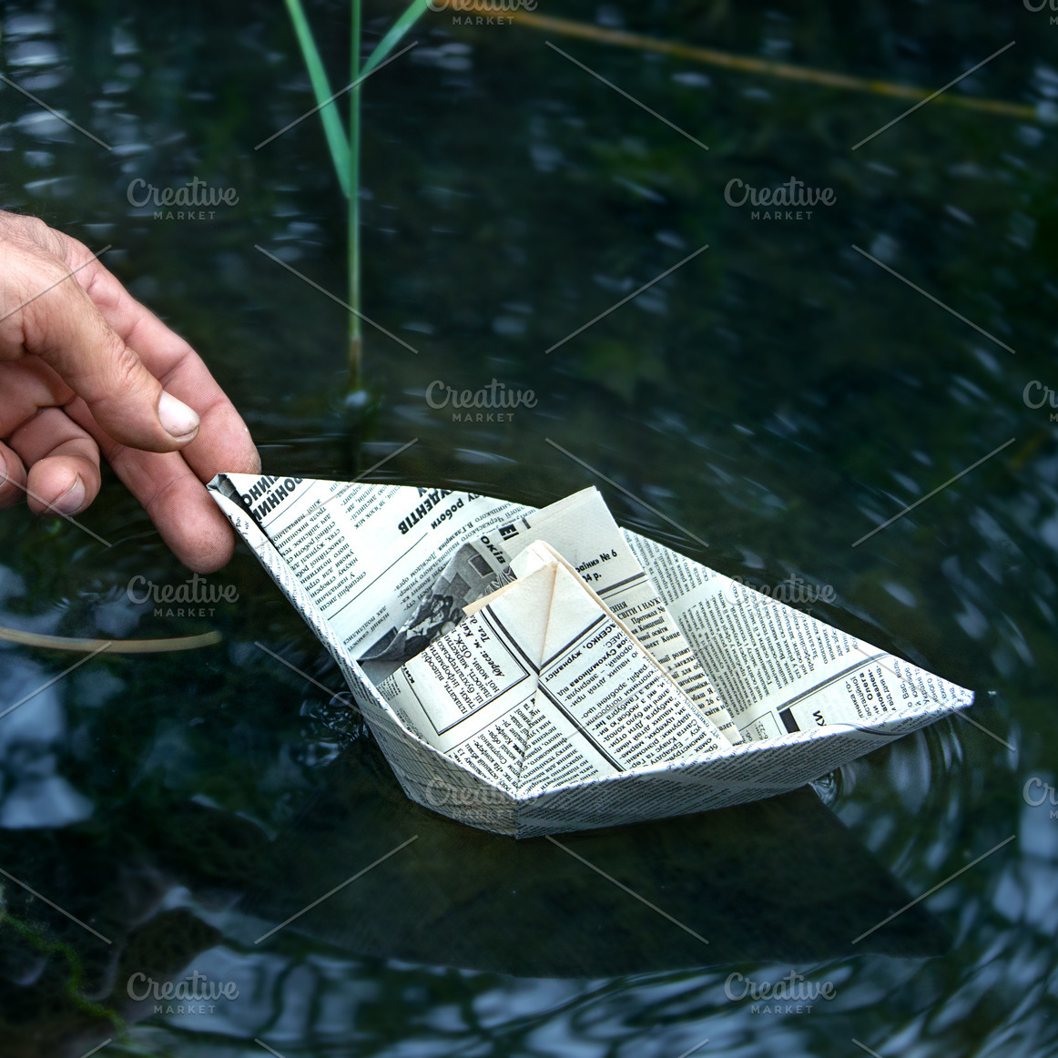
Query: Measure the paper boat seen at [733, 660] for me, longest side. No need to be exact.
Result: 25 cm
